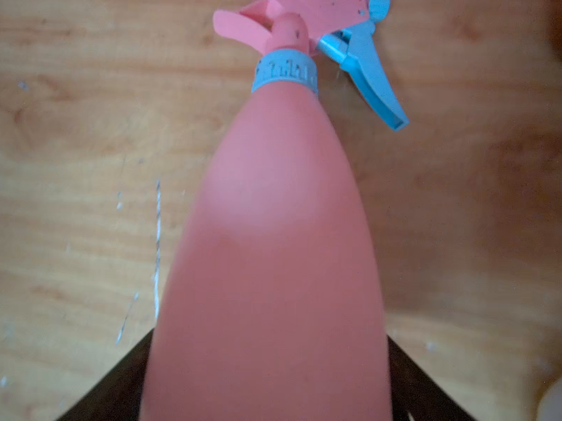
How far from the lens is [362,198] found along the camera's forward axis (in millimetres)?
135

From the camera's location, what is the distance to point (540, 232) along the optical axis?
0.128 m

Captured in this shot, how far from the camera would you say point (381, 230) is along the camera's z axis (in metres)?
0.133

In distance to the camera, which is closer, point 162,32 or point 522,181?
point 522,181

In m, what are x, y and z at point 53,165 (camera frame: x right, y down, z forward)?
(-0.157, -0.029, 0.152)

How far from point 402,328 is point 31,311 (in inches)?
9.05

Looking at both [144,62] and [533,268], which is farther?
[144,62]

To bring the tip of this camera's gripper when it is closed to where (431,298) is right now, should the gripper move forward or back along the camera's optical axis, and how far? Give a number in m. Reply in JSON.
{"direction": "forward", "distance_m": 0.034}

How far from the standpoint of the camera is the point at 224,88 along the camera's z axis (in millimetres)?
145

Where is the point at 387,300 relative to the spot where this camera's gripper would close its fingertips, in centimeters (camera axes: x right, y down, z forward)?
(6.2, -0.4, 3.5)

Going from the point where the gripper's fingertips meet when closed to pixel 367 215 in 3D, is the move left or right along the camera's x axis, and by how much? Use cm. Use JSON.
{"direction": "right", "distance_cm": 5.3}

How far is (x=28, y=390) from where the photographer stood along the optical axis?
0.474ft

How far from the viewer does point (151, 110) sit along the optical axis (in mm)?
148

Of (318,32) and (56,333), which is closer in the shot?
(318,32)

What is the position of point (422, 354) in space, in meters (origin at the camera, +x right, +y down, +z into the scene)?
(0.073, 0.070, 0.128)

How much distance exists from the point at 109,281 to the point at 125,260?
0.054ft

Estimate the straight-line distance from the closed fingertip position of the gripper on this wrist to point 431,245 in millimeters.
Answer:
97

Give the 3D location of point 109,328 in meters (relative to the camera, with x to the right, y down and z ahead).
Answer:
(-0.108, 0.069, 0.142)

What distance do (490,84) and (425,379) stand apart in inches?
5.68

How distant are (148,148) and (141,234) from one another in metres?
0.052

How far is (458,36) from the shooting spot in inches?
5.35

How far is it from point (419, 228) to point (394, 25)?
0.110 meters

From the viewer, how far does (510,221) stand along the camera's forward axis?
0.129 metres

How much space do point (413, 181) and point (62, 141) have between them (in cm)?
22.6

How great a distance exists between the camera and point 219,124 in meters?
0.144
